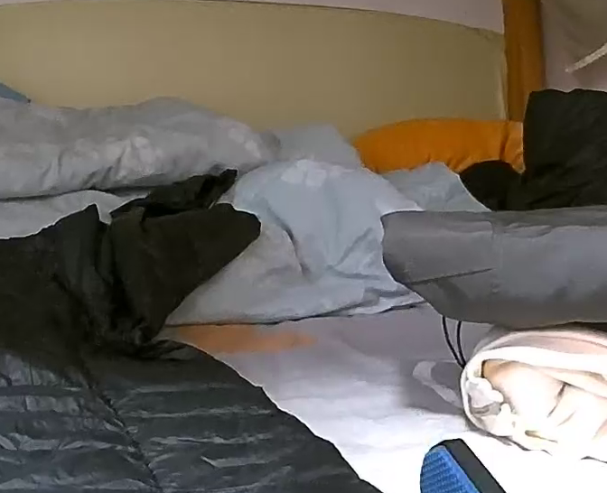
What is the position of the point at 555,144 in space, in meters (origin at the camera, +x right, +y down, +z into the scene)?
(0.345, -0.139, 0.689)

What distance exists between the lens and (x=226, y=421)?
0.948 feet

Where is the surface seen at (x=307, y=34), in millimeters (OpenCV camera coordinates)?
(23, -461, 1160)

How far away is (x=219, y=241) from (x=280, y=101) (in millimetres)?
658

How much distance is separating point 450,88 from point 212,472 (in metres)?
1.197

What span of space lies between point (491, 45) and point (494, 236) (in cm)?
115.8

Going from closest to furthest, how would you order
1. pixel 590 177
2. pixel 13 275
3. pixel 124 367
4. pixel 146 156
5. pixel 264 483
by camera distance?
pixel 264 483, pixel 124 367, pixel 13 275, pixel 590 177, pixel 146 156

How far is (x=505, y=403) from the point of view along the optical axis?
0.305 metres

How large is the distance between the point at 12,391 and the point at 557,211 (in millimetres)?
362

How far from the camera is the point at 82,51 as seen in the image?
1035mm

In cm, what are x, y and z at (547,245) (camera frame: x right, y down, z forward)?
(13.4, -0.2, 28.3)

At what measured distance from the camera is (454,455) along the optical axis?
0.336 ft

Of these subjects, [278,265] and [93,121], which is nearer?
[278,265]

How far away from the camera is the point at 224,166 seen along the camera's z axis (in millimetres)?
803

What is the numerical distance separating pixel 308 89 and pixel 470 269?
37.18 inches

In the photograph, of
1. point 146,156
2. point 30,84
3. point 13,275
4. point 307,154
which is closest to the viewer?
point 13,275

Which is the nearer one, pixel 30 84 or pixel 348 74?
pixel 30 84

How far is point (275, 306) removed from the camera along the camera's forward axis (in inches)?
23.09

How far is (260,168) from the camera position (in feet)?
2.498

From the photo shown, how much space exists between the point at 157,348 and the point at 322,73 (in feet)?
2.937

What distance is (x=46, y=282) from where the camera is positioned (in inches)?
19.68

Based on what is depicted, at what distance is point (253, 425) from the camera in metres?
0.285

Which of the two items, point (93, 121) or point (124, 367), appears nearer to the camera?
point (124, 367)
